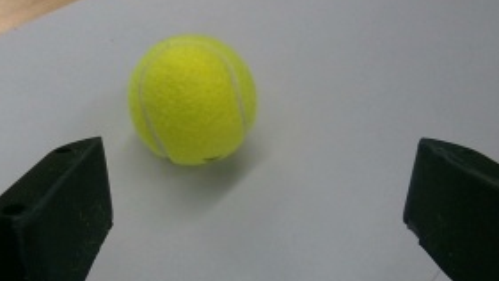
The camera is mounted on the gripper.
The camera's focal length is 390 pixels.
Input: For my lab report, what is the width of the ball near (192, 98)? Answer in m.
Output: 0.063 meters
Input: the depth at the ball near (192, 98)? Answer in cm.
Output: 17.4 centimeters
